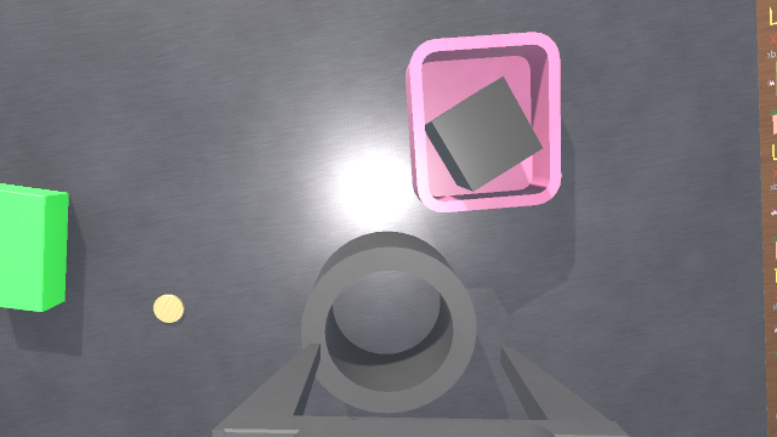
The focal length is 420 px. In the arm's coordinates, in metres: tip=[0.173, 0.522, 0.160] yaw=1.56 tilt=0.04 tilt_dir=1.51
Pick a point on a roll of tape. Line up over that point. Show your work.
Roll of tape: at (392, 370)
Spot straight below the gripper: (391, 255)
Offset right in the picture ≈ 0.002 m
Offset up in the picture ≈ -0.072 m
Picture right, in the arm's axes = (cos(yaw), sin(yaw)) = (cos(1.56), sin(1.56)) = (0.011, 1.000)
Picture up, in the arm's axes = (-sin(yaw), cos(yaw)) = (-1.000, 0.011)
Move = offset right × picture right + offset up × picture up = 0.002 × (0.011, 1.000) + (-0.072) × (-1.000, 0.011) = (0.072, 0.001) m
Target = tip + move = (0.173, 0.522) + (0.072, 0.001) = (0.245, 0.523) m
Length of the move = √(0.072² + 0.001²) = 0.072 m
Lined up already (within 0.02 m)? 0.072 ≥ 0.02, so no
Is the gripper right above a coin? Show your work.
Coin: at (169, 308)
Spot straight below the gripper: (391, 255)
Offset right in the picture ≈ -0.152 m
Offset up in the picture ≈ -0.039 m
Picture right, in the arm's axes = (cos(yaw), sin(yaw)) = (cos(1.56), sin(1.56)) = (0.011, 1.000)
Picture up, in the arm's axes = (-sin(yaw), cos(yaw)) = (-1.000, 0.011)
Move = offset right × picture right + offset up × picture up = -0.152 × (0.011, 1.000) + (-0.039) × (-1.000, 0.011) = (0.037, -0.152) m
Target = tip + move = (0.173, 0.522) + (0.037, -0.152) = (0.210, 0.370) m
Length of the move = √(0.037² + (-0.152)²) = 0.156 m
Lined up (within 0.02 m)? 0.156 ≥ 0.02, so no
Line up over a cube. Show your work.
Cube: at (483, 136)
Spot straight below the gripper: (391, 255)
Offset right in the picture ≈ 0.047 m
Offset up in the picture ≈ 0.081 m
Picture right, in the arm's axes = (cos(yaw), sin(yaw)) = (cos(1.56), sin(1.56)) = (0.011, 1.000)
Picture up, in the arm's axes = (-sin(yaw), cos(yaw)) = (-1.000, 0.011)
Move = offset right × picture right + offset up × picture up = 0.047 × (0.011, 1.000) + 0.081 × (-1.000, 0.011) = (-0.080, 0.048) m
Target = tip + move = (0.173, 0.522) + (-0.080, 0.048) = (0.093, 0.570) m
Length of the move = √((-0.080)² + 0.048²) = 0.093 m
Lined up already (within 0.02 m)? 0.093 ≥ 0.02, so no
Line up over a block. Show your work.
Block: at (33, 248)
Spot straight below the gripper: (391, 255)
Offset right in the picture ≈ -0.222 m
Offset up in the picture ≈ 0.008 m
Picture right, in the arm's axes = (cos(yaw), sin(yaw)) = (cos(1.56), sin(1.56)) = (0.011, 1.000)
Picture up, in the arm's axes = (-sin(yaw), cos(yaw)) = (-1.000, 0.011)
Move = offset right × picture right + offset up × picture up = -0.222 × (0.011, 1.000) + 0.008 × (-1.000, 0.011) = (-0.010, -0.222) m
Target = tip + move = (0.173, 0.522) + (-0.010, -0.222) = (0.163, 0.300) m
Length of the move = √((-0.010)² + (-0.222)²) = 0.222 m
Lined up already (within 0.02 m)? 0.222 ≥ 0.02, so no
